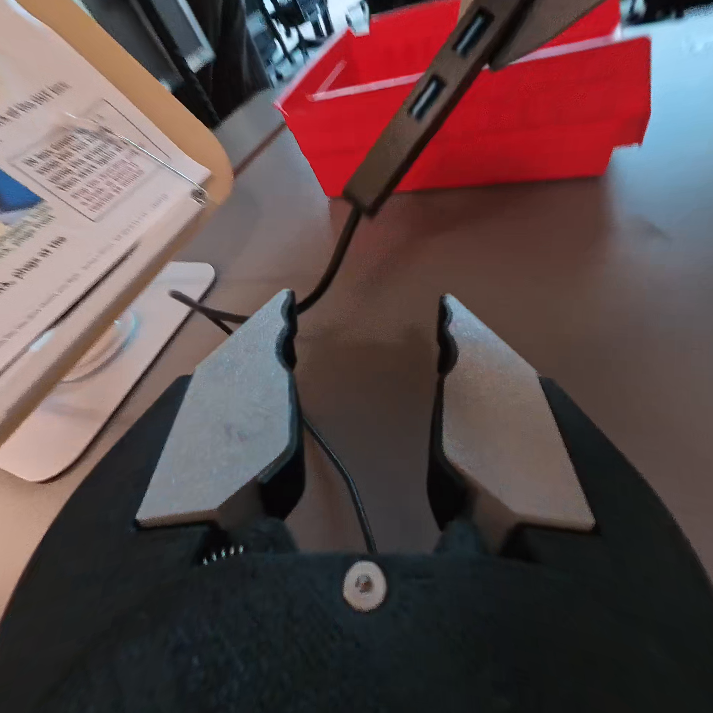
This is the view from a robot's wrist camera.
**Question:** Quick one: depth of the surface at (632, 122)? Roughly is fine. Reply in plain English.
**Answer:** Close to 0.25m.

**Question:** Which of the surface at (196, 131) and the surface at (38, 49) is at the front, depth-wise? Reply in plain English.
**Answer:** Pretty sure it's the surface at (38, 49).

**Question:** What's the camera depth reading for the surface at (104, 429)? Roughly is fine. Reply in plain English.
**Answer:** The camera is 0.29m from the surface at (104, 429).

**Question:** Range to the surface at (512, 10)? Roughly is fine. Reply in plain English.
**Answer:** Around 0.10m.

**Question:** How far off is the surface at (286, 153) from the surface at (632, 122)? Roughly is fine. Reply in plain English.
**Answer:** They're about 0.41m apart.

**Question:** which is deeper the surface at (286, 153) or the surface at (341, 485)
Reply in plain English.
**Answer:** Looks like the surface at (286, 153).

